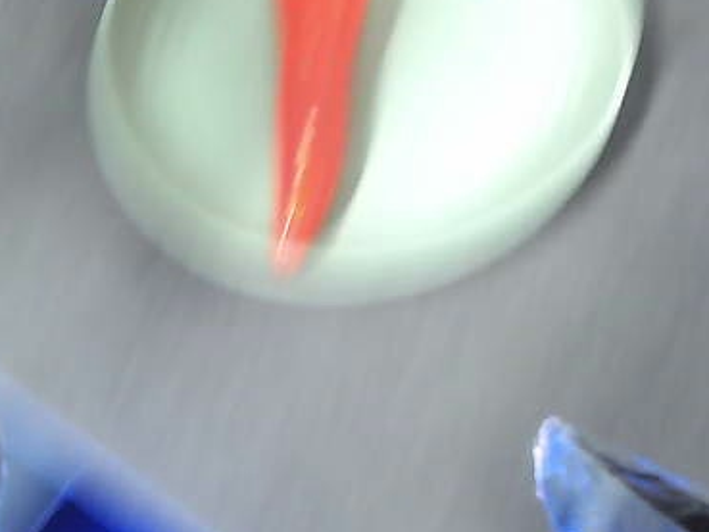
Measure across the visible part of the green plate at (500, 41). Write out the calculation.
Real size ≈ 21.2 cm
Opposite edges: (90, 83), (637, 46)
Size in pixels = √((637 - 90)² + (83 - 46)²) = 548 px
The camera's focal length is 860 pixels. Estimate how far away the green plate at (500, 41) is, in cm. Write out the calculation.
Distance = focal length × real size / size in pixels = 860 × 21.2 / 548 = 33.3 cm
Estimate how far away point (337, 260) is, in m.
0.319
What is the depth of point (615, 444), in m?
0.284
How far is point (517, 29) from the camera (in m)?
0.330
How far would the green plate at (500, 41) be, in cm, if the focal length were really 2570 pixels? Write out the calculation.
Distance = focal length × real size / size in pixels = 2570 × 21.2 / 548 = 99.4 cm
